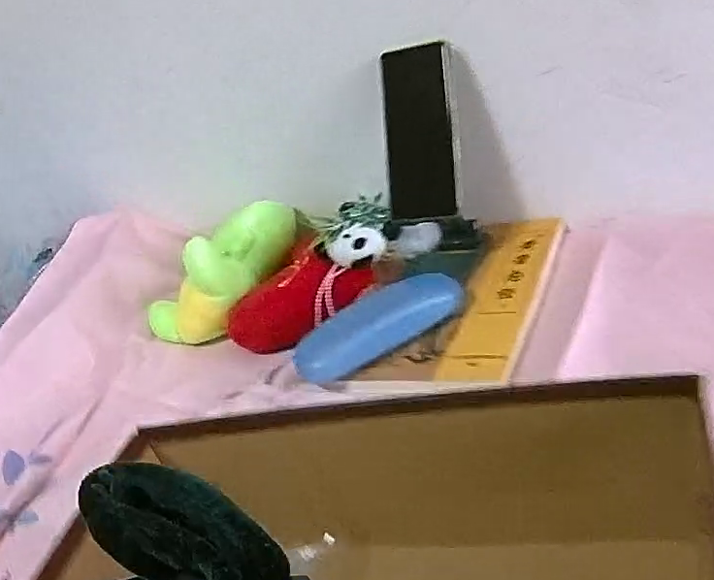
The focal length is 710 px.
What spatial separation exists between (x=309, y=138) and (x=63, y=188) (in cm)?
39.8

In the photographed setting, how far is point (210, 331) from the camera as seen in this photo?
2.332 ft

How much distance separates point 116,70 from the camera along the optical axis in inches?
31.34

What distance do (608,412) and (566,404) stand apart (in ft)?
0.07

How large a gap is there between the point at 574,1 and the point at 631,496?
0.42 m

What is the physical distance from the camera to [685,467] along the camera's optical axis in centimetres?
30.6

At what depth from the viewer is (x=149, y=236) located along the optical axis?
2.867 feet

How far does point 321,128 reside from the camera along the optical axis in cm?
74.0

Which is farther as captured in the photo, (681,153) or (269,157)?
(269,157)

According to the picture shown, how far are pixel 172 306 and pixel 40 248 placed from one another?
0.39 m

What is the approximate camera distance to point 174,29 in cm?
73.6

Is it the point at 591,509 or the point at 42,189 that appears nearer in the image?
the point at 591,509

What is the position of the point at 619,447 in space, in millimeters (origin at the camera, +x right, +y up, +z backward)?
(123, -68, -316)

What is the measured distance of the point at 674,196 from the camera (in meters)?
0.62

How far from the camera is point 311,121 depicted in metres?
0.74

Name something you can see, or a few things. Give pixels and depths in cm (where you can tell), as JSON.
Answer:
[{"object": "cloth", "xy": [176, 530], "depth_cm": 13.0}, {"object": "small panda", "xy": [360, 243], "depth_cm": 67.2}, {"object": "yellow book", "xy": [515, 306], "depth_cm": 58.2}, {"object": "blue glasses case", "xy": [379, 336]}, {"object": "phone", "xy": [418, 132], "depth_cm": 64.6}]

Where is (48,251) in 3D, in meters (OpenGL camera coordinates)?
(-0.434, 0.065, -0.966)

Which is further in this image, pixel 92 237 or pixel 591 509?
pixel 92 237
